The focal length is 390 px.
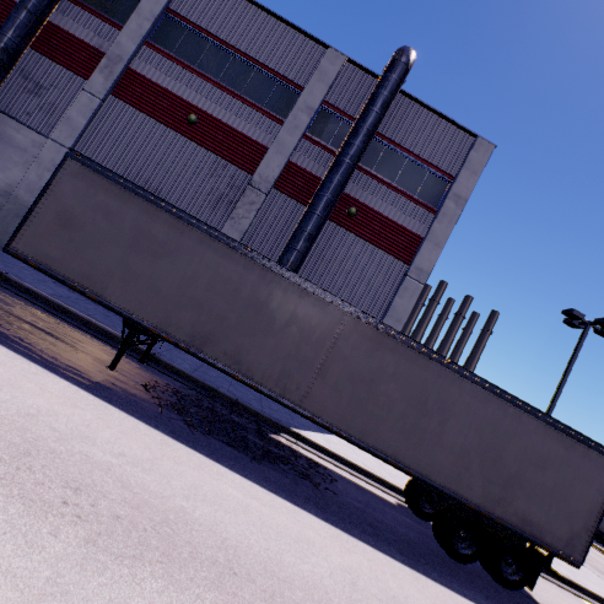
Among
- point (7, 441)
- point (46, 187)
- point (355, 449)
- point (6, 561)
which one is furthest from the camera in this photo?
point (355, 449)

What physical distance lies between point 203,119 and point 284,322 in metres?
12.2

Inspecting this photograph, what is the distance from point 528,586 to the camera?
948 centimetres

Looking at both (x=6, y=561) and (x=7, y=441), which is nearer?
(x=6, y=561)

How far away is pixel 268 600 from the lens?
4.23 metres

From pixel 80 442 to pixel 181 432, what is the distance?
2526 mm

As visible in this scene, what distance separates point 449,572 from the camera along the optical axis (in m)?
8.23

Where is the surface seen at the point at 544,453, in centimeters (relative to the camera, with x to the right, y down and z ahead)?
(579, 362, 959)

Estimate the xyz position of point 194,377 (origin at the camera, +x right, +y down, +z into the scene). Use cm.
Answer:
(-325, 227, 1183)

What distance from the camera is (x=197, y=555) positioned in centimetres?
430

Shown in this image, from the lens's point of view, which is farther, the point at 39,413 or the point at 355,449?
the point at 355,449

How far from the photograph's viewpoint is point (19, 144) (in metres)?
16.0

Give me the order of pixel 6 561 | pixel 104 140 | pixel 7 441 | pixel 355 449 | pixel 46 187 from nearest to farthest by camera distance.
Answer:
pixel 6 561 → pixel 7 441 → pixel 46 187 → pixel 355 449 → pixel 104 140

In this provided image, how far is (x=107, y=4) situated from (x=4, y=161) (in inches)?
326

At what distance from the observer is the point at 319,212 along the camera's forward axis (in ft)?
50.8

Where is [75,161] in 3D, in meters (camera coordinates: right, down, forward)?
(-5.35, -3.33, 9.11)

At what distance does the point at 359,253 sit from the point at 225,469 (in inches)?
486

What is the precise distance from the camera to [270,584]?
4.52m

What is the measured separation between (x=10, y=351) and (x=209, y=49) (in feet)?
53.0

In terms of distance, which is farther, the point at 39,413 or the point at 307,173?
the point at 307,173

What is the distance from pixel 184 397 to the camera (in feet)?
33.4

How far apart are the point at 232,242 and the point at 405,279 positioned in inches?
405

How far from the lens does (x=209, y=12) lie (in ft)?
56.9
